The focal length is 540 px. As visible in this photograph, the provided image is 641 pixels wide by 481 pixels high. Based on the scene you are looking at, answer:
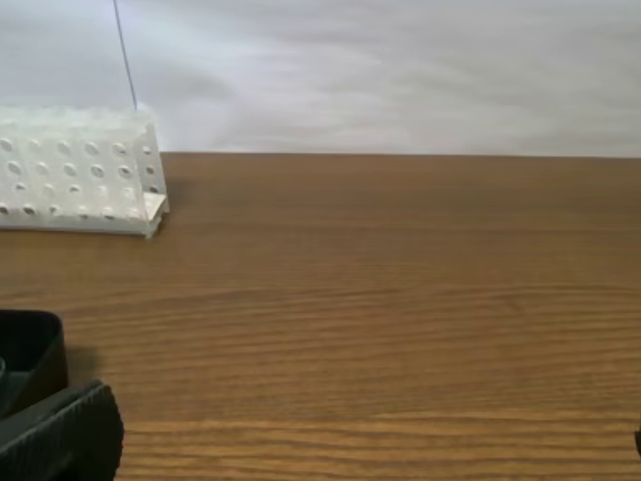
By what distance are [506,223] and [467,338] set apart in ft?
0.56

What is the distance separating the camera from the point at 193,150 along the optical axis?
2.072 ft

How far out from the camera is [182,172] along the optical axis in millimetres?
585

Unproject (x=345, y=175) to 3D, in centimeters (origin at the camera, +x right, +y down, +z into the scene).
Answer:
(2.8, -6.9, 57.6)

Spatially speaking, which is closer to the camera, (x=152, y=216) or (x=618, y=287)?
(x=618, y=287)

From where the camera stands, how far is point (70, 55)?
581 millimetres

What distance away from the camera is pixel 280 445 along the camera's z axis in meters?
0.29

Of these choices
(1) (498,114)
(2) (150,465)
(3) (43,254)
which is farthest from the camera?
(1) (498,114)

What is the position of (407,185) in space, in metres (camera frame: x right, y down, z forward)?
(0.092, -0.057, 0.556)

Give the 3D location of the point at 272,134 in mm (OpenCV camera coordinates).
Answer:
(-51, -120, 619)

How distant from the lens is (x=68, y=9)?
1.828ft

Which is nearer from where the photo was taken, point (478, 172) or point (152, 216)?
point (152, 216)

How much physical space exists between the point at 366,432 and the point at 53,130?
1.086ft

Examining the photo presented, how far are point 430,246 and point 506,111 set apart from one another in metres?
0.23

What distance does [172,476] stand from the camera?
0.28 metres

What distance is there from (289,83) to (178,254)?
23.9 cm

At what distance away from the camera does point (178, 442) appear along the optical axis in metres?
0.30

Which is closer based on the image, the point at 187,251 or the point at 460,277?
the point at 460,277

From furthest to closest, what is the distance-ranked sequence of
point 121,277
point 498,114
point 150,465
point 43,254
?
point 498,114 → point 43,254 → point 121,277 → point 150,465

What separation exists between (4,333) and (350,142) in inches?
15.59

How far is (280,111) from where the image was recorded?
605 mm

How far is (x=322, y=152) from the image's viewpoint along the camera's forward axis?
24.74 inches

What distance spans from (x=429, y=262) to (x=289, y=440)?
201 mm
